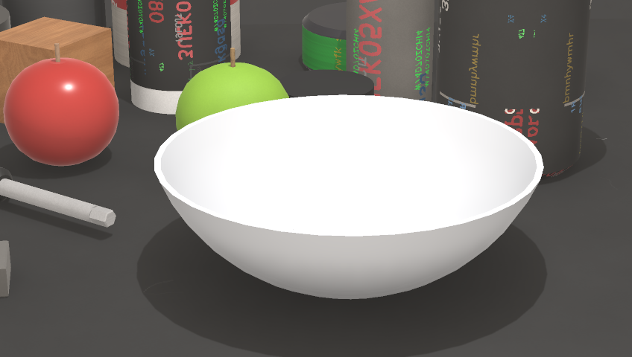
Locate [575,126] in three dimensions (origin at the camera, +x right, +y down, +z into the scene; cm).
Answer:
(14.0, -2.8, 75.5)

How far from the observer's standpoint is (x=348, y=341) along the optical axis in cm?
59.1

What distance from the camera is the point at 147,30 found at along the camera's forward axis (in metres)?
0.84

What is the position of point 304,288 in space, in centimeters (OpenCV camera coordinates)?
(-0.5, 4.7, 60.4)

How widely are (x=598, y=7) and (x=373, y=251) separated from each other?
895mm

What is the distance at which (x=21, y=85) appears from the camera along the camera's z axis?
0.75 m

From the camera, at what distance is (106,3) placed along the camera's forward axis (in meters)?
1.38

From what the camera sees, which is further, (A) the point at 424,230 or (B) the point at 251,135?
(B) the point at 251,135

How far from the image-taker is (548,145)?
2.442 feet

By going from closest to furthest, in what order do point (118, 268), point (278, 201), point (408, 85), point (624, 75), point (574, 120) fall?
point (118, 268)
point (278, 201)
point (574, 120)
point (408, 85)
point (624, 75)

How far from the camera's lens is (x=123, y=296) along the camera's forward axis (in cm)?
63.0

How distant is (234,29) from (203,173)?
0.959 feet

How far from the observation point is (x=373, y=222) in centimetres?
69.7

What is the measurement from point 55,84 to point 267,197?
13.8 centimetres

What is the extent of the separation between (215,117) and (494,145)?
0.14 metres

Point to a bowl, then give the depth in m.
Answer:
(348,190), 0.714 m

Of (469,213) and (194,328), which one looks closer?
(194,328)

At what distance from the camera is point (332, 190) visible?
0.71 metres
